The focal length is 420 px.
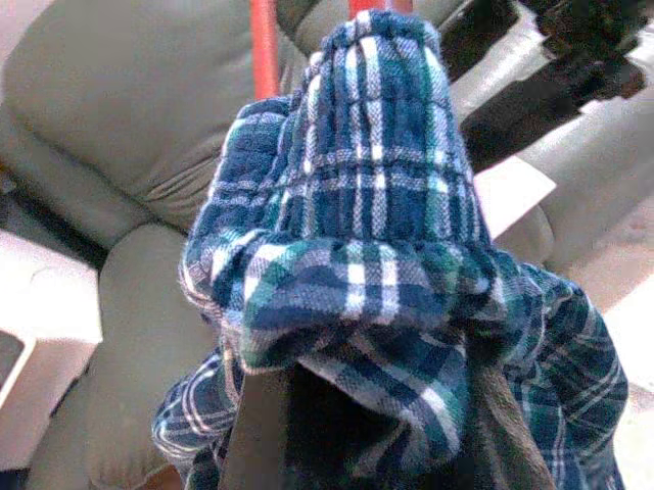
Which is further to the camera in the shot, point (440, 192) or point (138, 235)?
point (138, 235)

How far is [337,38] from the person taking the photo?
6.7 centimetres

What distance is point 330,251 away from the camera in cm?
5.9

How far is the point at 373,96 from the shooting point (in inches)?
2.43

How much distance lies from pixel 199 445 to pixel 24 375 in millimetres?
736

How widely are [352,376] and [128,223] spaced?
104.5 centimetres

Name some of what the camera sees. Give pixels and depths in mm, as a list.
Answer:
- plaid cloth (358, 256): 58 mm

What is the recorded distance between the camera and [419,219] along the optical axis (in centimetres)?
6.0

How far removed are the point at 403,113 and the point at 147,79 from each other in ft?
2.95

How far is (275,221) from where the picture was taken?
70 millimetres

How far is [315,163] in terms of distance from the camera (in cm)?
6.4

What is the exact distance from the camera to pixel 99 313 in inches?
32.38

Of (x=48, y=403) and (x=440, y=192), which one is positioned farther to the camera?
(x=48, y=403)

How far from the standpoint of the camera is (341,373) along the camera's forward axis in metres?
0.06

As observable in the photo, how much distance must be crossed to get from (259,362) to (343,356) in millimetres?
12

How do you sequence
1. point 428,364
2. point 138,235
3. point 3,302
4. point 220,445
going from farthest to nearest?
point 138,235 → point 3,302 → point 220,445 → point 428,364

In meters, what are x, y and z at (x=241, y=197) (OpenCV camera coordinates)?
(-0.017, -0.009, 0.079)

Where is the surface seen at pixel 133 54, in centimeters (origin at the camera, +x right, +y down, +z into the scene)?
(-38.2, -36.6, 80.2)
